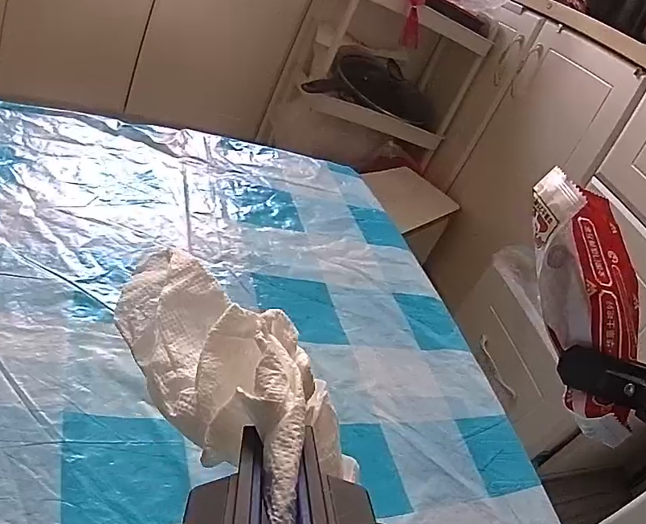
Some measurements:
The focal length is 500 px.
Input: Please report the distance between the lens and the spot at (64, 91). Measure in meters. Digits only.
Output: 1.109
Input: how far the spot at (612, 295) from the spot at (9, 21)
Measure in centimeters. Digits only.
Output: 131.3
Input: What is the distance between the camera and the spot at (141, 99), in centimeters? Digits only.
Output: 119.2
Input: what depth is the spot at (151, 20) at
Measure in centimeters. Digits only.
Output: 106.0
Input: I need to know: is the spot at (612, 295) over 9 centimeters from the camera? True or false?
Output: true
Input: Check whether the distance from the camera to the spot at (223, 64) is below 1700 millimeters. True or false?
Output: true
